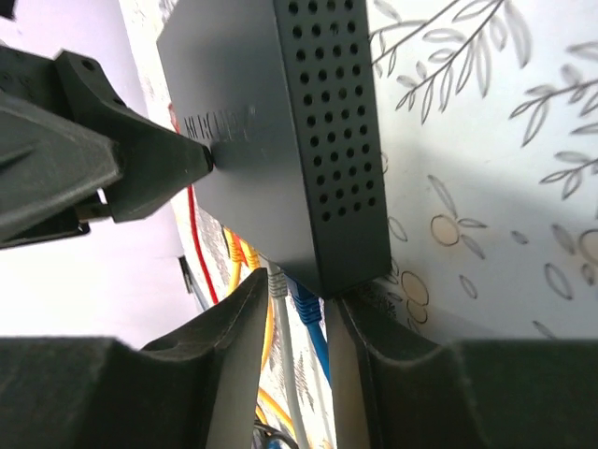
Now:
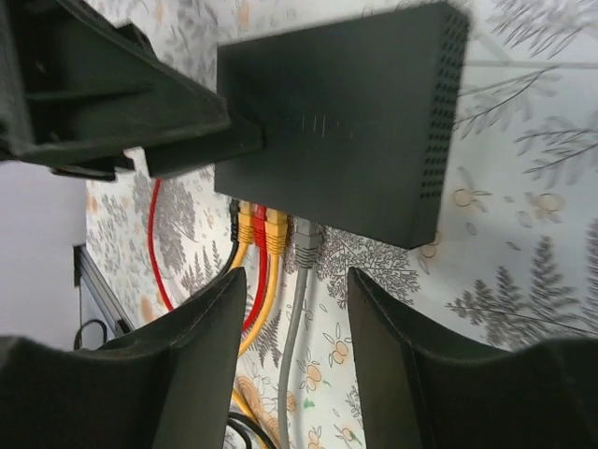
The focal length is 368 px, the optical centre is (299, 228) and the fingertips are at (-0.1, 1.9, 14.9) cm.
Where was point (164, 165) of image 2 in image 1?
[124, 208]
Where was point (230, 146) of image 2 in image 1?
[175, 175]
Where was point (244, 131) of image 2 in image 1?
[188, 153]
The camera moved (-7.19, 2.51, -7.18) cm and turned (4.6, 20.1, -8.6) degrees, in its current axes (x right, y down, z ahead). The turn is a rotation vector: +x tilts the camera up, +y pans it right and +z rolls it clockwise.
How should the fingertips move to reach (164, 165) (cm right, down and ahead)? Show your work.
Same point in image 1: (124, 208)
Lens distortion: small
With the camera's turn undone = (124, 208) rotated by (-4.6, -20.1, 8.6) degrees = (-69, 192)
Disparity in x = -69 - 164 = -233 px
Pixels from centre = -69 - 299 = -368 px
Depth = (focal length × move right - pixels from centre × move ahead) / disparity = (368 × (-7.19) - (-368) × (-7.18)) / (-233) = (-2645.92 - 2642.24) / (-233) = -5288.16 / (-233) = 22.7 cm
Right of the camera = (x - centre x) × depth / focal length = (164 - 299) × 22.7 / 368 = -8.3 cm
Down from the camera = (y - centre y) × depth / focal length = (165 - 228) × 22.7 / 368 = -3.9 cm
Offset = (right, down, depth) - fingertips = (-8.3, -3.9, 22.7) - (-0.1, 1.9, 14.9) = (-8.2, -5.8, 7.8) cm
Between the fingers? no
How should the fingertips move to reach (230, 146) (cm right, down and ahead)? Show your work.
Same point in image 1: (175, 175)
Lens distortion: small
With the camera's turn undone = (175, 175) rotated by (-4.6, -20.1, 8.6) degrees = (17, 165)
Disparity in x = 17 - 230 = -213 px
Pixels from centre = 17 - 299 = -282 px
Depth = (focal length × move right - pixels from centre × move ahead) / disparity = (368 × (-7.19) - (-282) × (-7.18)) / (-213) = (-2645.92 - 2024.76) / (-213) = -4670.68 / (-213) = 21.9 cm
Right of the camera = (x - centre x) × depth / focal length = (230 - 299) × 21.9 / 368 = -4.1 cm
Down from the camera = (y - centre y) × depth / focal length = (146 - 228) × 21.9 / 368 = -4.9 cm
Offset = (right, down, depth) - fingertips = (-4.1, -4.9, 21.9) - (-0.1, 1.9, 14.9) = (-4.0, -6.8, 7.0) cm
Between the fingers? no
